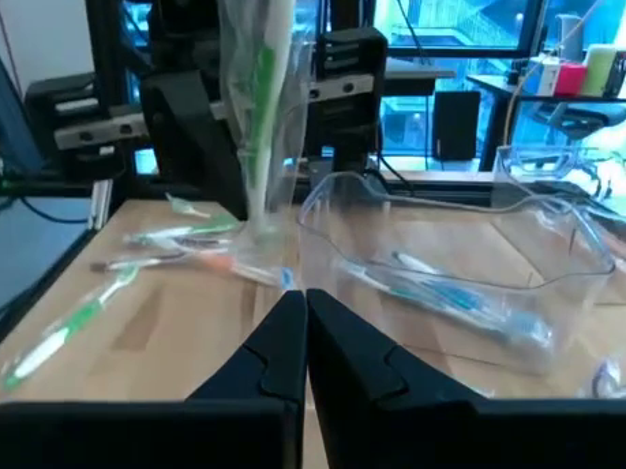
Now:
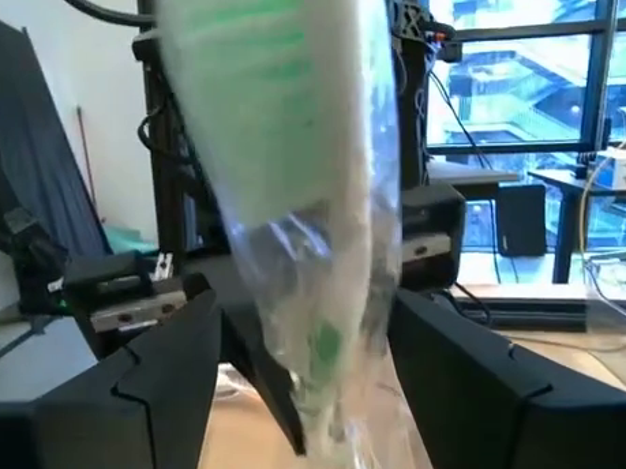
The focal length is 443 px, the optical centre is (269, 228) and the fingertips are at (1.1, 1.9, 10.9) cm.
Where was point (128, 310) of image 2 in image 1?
[89, 129]
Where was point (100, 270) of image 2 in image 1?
[58, 86]
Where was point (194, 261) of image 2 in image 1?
[150, 77]
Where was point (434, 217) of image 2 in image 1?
[361, 58]
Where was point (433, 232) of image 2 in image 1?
[359, 72]
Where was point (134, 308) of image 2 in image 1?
[94, 128]
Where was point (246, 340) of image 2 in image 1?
[198, 141]
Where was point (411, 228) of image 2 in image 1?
[342, 69]
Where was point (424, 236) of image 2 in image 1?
[352, 75]
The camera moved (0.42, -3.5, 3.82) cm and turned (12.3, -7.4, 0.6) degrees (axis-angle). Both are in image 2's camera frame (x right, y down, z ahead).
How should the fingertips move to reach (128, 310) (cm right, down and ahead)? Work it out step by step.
Same point in image 1: (89, 129)
Lens distortion: small
With the camera's turn undone = (89, 129) rotated by (-12.3, 7.4, -0.6) degrees = (156, 229)
Parallax in y = 229 − 310 = -81 px
Pixels from centre = 229 − 228 = 1 px
Depth = (focal length × move down − pixels from centre × move ahead) ÷ parallax = (443 × (-3.5) − 1 × 3.82) ÷ (-81) = (-1550.5 − 3.82) ÷ (-81) = -1554.32 ÷ (-81) = 19.2 cm
Right of the camera = (x − centre x) × depth ÷ focal length = (128 − 269) × 19.2 ÷ 443 = -6.1 cm
Down from the camera = (y − centre y) × depth ÷ focal length = (310 − 228) × 19.2 ÷ 443 = 3.6 cm
From the fingertips = (right, down, depth) − fingertips = (-6.1, 3.6, 19.2) − (1.1, 1.9, 10.9) = (-7.2, 1.7, 8.3) cm
Is that point where the fingertips would close? no
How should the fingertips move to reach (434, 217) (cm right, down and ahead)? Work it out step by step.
Same point in image 1: (361, 58)
Lens distortion: small
With the camera's turn undone = (361, 58) rotated by (-12.3, 7.4, -0.6) degrees = (414, 155)
Parallax in y = 155 − 217 = -62 px
Pixels from centre = 155 − 228 = -73 px
Depth = (focal length × move down − pixels from centre × move ahead) ÷ parallax = (443 × (-3.5) − (-73) × 3.82) ÷ (-62) = (-1550.5 − (-278.86)) ÷ (-62) = -1271.64 ÷ (-62) = 20.5 cm
Right of the camera = (x − centre x) × depth ÷ focal length = (434 − 269) × 20.5 ÷ 443 = 7.6 cm
Down from the camera = (y − centre y) × depth ÷ focal length = (217 − 228) × 20.5 ÷ 443 = -0.5 cm
From the fingertips = (right, down, depth) − fingertips = (7.6, -0.5, 20.5) − (1.1, 1.9, 10.9) = (6.5, -2.4, 9.6) cm
Is that point where the fingertips would close? no
